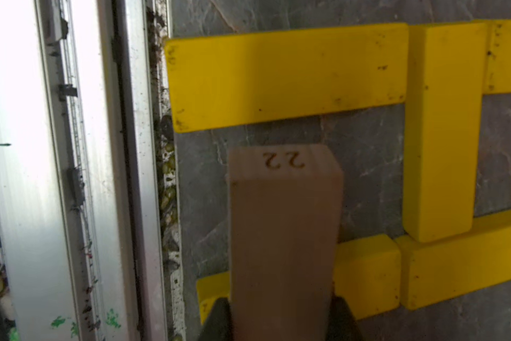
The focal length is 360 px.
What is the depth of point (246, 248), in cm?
8.1
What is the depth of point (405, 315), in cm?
19.4
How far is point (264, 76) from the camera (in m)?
0.13
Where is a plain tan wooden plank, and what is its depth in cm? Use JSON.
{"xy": [285, 181], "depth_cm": 7.7}
